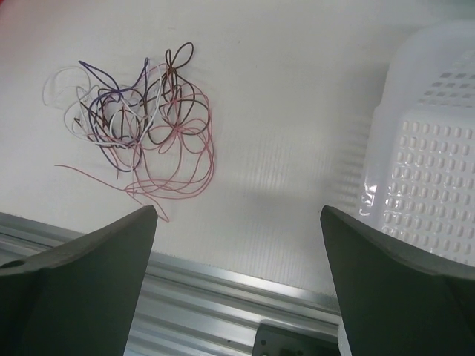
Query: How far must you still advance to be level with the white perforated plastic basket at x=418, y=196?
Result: roughly 93 millimetres
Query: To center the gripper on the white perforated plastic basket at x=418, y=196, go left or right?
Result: right
